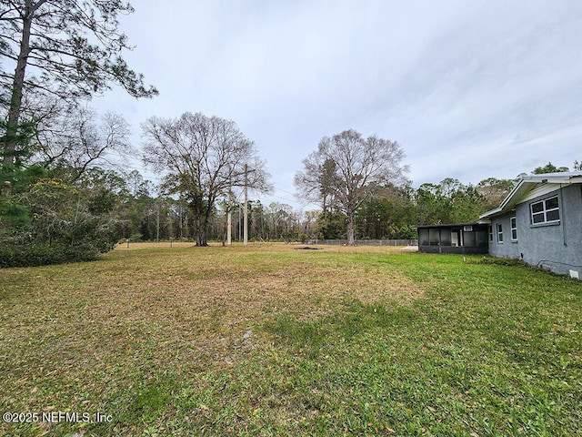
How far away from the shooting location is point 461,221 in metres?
27.4

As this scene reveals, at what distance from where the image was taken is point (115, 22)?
263 inches

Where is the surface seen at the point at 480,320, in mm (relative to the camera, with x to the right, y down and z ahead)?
(2764, 1491, 3303)

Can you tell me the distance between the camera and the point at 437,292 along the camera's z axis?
4715 mm

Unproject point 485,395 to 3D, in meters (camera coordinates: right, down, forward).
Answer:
(1.58, 1.44, 1.84)

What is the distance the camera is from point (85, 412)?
5.68 ft

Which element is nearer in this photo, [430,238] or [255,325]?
[255,325]

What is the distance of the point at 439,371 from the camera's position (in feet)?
7.06

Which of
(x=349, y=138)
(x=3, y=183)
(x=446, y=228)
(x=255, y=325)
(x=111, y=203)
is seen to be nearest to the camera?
(x=255, y=325)

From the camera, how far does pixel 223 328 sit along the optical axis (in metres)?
3.18

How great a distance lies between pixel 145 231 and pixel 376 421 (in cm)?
5002

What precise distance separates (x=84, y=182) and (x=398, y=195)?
2765cm

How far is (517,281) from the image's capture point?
5.60 meters

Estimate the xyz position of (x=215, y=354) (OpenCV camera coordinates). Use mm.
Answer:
(-836, 1515, 2525)

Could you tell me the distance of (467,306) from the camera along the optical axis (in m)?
3.90

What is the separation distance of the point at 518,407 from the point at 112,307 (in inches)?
210

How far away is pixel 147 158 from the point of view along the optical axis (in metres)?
18.9

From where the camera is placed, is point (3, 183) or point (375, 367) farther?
point (3, 183)

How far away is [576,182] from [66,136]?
17664 mm

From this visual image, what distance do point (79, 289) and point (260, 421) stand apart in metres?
5.73

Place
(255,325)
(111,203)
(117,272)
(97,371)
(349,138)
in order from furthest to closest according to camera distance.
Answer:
1. (349,138)
2. (111,203)
3. (117,272)
4. (255,325)
5. (97,371)

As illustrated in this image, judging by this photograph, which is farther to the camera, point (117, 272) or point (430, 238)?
point (430, 238)

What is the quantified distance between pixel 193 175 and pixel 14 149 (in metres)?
16.9
